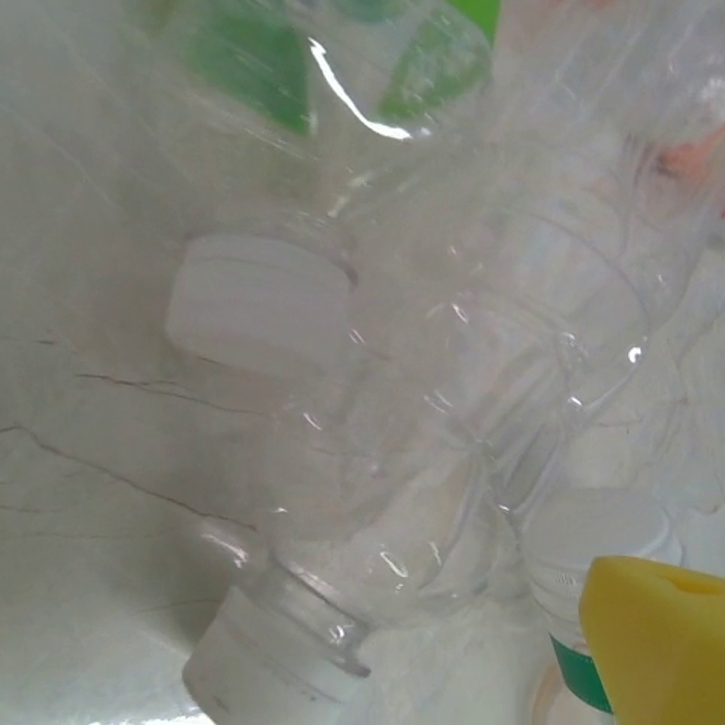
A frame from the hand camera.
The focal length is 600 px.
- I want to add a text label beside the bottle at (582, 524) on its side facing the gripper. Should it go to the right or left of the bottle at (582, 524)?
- left
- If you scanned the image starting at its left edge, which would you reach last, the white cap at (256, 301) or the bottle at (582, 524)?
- the bottle
